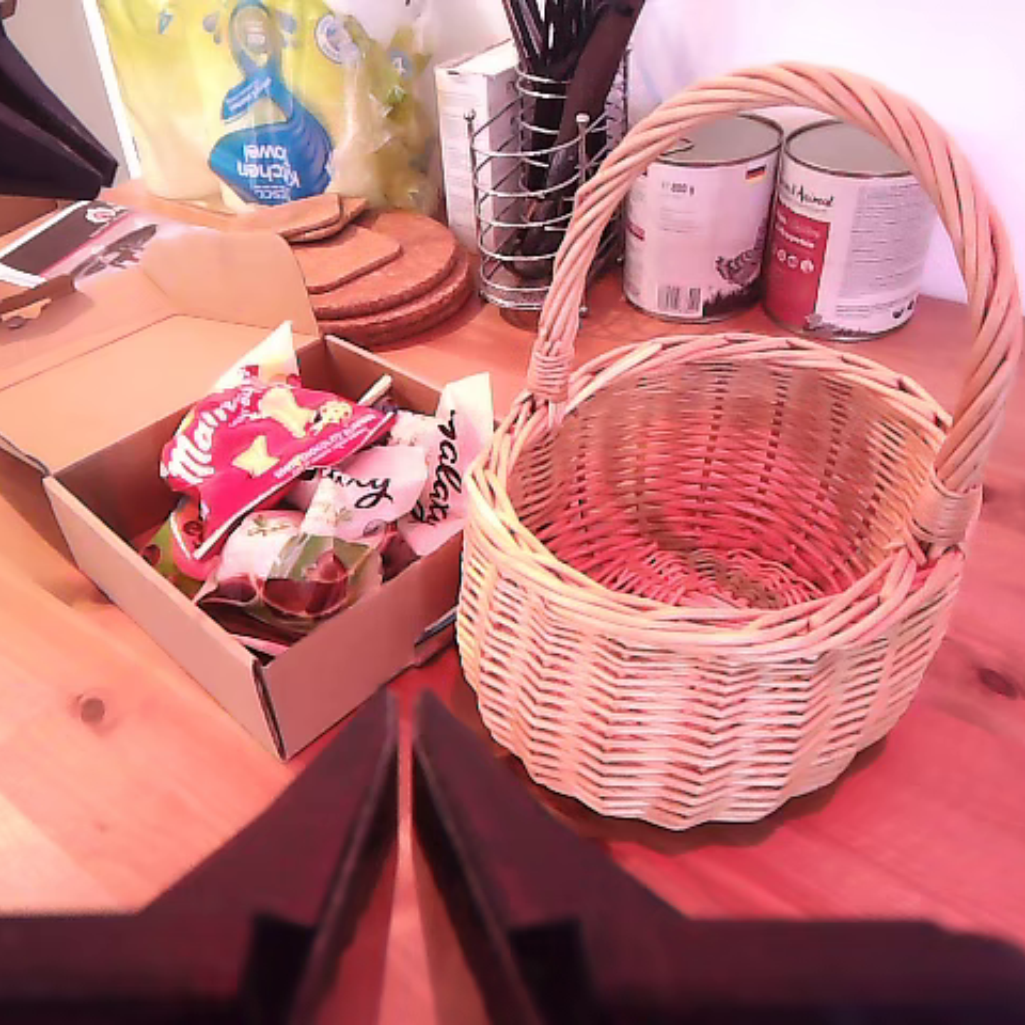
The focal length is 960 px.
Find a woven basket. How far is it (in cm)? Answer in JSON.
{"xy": [718, 707], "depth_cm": 33.1}
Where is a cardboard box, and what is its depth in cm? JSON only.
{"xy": [332, 663], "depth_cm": 42.6}
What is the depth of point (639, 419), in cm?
45.3
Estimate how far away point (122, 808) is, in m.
0.428
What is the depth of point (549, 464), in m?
0.423
